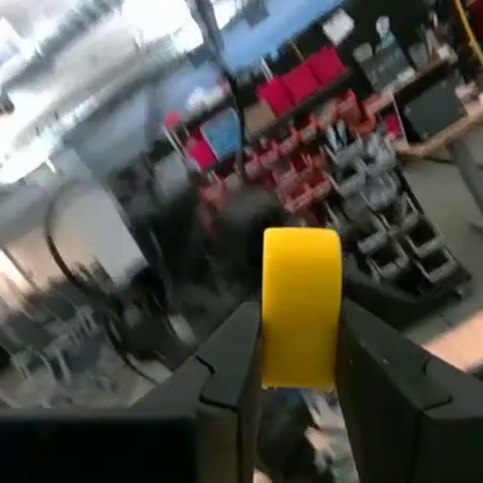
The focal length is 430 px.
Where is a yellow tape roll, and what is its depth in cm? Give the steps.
Location: (302, 259)
Edges: (298, 387), (304, 229)
Apparent size = √((304 − 298)² + (387 − 229)²) = 158 px
Actual size ≈ 3.6 cm
Distance from the camera = focal length × actual size / apparent size = 430 × 3.6 / 158 = 9.8 cm
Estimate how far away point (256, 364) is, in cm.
7.8
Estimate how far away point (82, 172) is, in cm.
441.7
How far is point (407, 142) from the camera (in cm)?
206.3
